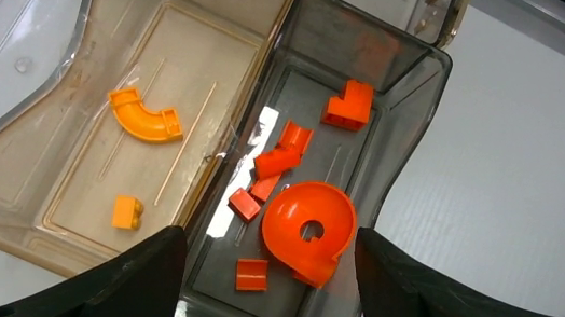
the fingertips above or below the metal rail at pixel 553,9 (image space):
Below
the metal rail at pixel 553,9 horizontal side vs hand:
Right
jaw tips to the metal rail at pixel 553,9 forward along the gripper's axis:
23 cm
